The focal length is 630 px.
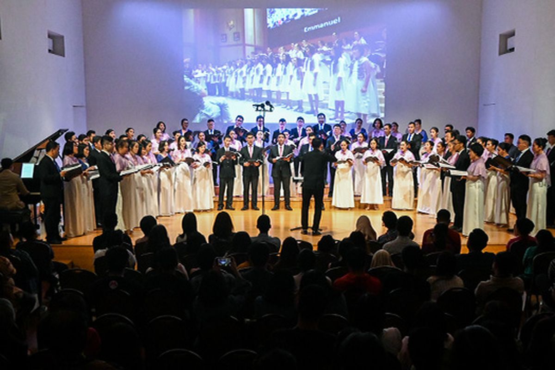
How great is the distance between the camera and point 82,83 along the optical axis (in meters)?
18.2

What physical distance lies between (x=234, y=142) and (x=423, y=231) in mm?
5525

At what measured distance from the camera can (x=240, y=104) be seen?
1878 cm

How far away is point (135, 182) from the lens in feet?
37.0

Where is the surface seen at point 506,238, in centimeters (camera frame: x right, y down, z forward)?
(390, 92, 1067)

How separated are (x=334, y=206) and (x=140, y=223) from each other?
7182mm

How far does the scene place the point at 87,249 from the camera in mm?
9930

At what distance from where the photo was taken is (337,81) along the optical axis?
18.8 m

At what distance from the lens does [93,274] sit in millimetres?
6230

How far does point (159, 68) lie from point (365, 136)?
6.98 m

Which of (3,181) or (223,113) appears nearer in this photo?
(3,181)

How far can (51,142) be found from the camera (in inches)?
398

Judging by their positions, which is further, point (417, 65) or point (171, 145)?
point (417, 65)

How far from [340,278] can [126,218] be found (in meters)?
6.41

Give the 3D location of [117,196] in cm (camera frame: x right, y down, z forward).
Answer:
(-275, 19, 1078)

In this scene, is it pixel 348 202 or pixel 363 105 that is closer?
pixel 348 202

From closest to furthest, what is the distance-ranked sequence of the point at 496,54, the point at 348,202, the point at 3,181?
1. the point at 3,181
2. the point at 348,202
3. the point at 496,54

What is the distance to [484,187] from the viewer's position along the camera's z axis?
1067cm

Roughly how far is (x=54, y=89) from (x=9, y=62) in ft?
8.53

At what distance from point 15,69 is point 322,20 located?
29.8 feet

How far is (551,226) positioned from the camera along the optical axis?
11.9 metres

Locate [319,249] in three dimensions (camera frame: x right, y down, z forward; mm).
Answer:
(493, 754, 7387)

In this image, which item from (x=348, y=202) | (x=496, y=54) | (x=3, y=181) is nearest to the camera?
(x=3, y=181)
